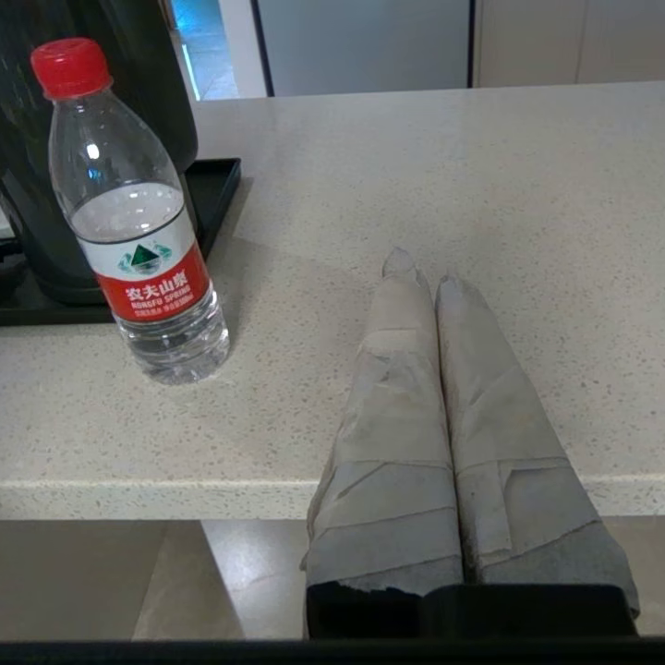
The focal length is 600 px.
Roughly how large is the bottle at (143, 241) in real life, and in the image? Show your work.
Real size ~ 20.2 cm
Edges: (47, 44), (208, 374)
Size in the image = sqrt((208 - 47)**2 + (374 - 44)**2) = 367 px
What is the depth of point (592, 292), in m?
0.430
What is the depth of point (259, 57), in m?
1.784
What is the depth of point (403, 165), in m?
0.595
